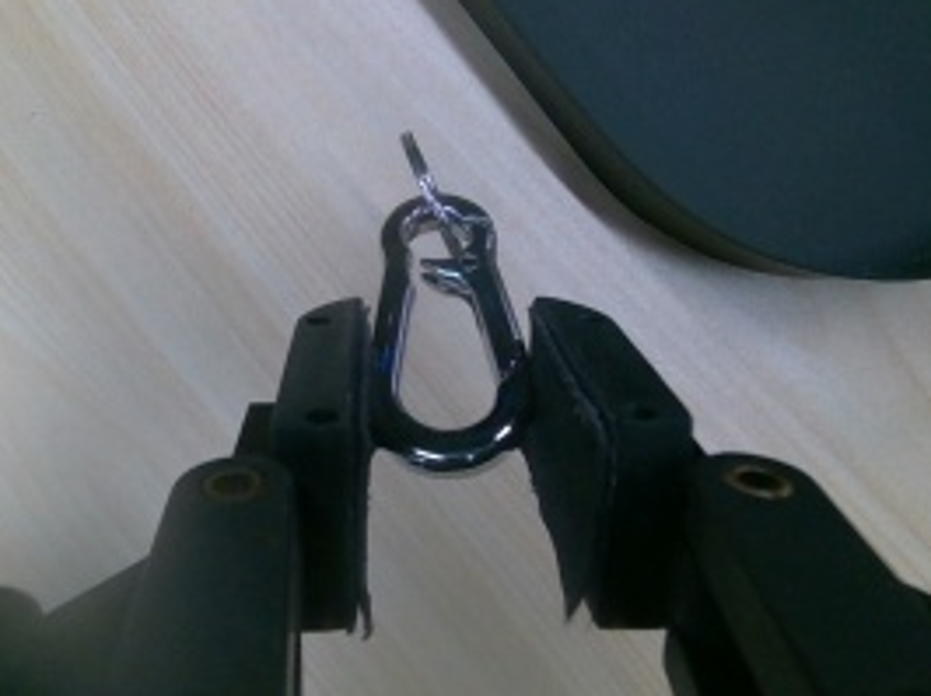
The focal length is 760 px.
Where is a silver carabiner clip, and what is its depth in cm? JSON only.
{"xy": [439, 449], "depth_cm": 10.0}
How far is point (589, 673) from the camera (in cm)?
19.6
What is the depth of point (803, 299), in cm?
18.8
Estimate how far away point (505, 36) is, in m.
0.181
